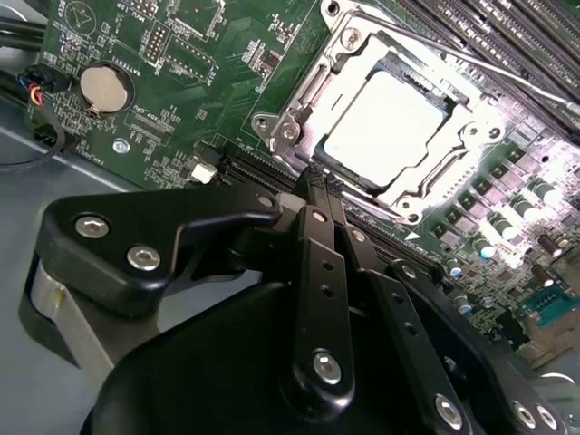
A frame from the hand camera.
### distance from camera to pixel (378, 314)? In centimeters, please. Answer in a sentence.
It's about 8.6 centimeters away.

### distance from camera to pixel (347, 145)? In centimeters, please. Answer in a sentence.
It's about 16.4 centimeters away.

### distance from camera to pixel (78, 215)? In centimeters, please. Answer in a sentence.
It's about 7.4 centimeters away.

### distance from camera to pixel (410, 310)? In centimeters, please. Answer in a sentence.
It's about 9.0 centimeters away.

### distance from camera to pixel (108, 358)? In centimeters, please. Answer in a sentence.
It's about 6.2 centimeters away.

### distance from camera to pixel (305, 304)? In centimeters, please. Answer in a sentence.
It's about 7.5 centimeters away.

